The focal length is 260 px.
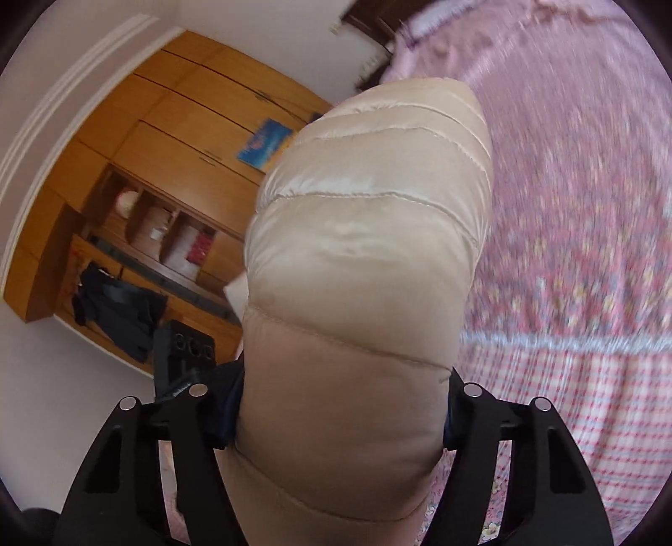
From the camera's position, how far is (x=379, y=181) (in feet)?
0.268

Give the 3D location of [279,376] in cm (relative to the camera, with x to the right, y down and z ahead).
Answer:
(-1.6, 3.0, 7.2)

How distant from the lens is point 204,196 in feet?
5.386

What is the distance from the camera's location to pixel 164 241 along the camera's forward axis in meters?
1.759

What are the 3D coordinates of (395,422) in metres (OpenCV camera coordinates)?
(0.017, 0.042, 0.064)

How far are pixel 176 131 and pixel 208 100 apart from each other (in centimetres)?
40.2

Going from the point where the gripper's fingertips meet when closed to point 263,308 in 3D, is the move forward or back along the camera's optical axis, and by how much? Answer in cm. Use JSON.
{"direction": "back", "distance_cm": 4.6}

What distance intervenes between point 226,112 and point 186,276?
140.6 centimetres

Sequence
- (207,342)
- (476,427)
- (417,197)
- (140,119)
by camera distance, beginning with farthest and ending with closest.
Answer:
(140,119), (207,342), (417,197), (476,427)

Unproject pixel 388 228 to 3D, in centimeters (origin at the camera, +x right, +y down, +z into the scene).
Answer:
(1.6, -1.4, 7.6)

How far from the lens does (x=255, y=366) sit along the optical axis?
3.07 inches

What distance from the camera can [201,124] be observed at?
1.594m

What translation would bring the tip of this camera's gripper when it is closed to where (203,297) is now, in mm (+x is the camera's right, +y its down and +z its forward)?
(-1093, 149, 1848)

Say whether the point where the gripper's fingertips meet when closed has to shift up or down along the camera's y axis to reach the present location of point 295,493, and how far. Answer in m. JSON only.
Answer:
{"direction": "down", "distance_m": 0.032}

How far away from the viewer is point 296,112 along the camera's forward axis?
1.975 metres

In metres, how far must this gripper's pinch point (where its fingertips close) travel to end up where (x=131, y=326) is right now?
2.012

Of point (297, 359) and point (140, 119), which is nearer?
point (297, 359)

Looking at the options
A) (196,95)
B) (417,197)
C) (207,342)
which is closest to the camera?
(417,197)

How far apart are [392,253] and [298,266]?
29mm

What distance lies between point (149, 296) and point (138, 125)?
1350mm

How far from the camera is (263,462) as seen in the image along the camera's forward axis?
0.214 feet

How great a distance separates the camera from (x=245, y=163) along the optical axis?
177.3 cm

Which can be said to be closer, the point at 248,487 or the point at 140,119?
the point at 248,487

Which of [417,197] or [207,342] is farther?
[207,342]

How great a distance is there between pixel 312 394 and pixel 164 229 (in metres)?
2.344

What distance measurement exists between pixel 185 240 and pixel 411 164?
225.5 cm

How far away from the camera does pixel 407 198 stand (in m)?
0.078
